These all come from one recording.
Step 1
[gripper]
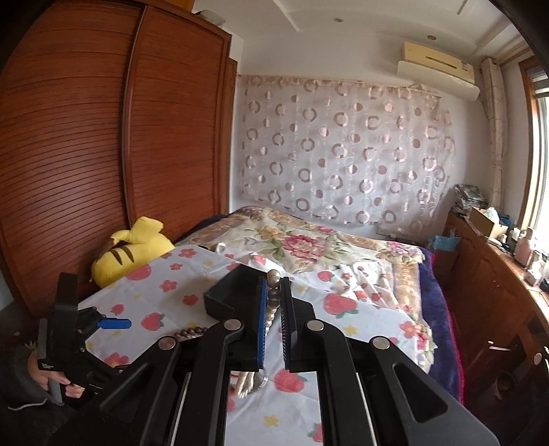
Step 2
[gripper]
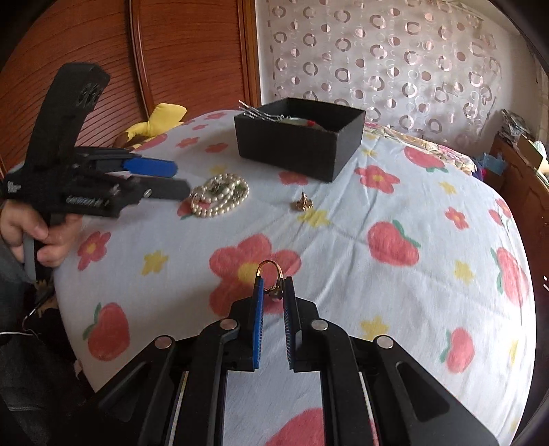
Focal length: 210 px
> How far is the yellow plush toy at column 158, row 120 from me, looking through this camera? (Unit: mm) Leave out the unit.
576
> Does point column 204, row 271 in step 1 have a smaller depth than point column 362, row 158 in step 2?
No.
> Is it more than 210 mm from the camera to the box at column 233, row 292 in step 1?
Yes.
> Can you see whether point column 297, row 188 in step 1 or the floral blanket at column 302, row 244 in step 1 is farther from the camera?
point column 297, row 188 in step 1
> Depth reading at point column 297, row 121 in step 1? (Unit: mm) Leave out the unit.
1959
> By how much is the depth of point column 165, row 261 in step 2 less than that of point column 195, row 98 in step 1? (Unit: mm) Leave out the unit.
868
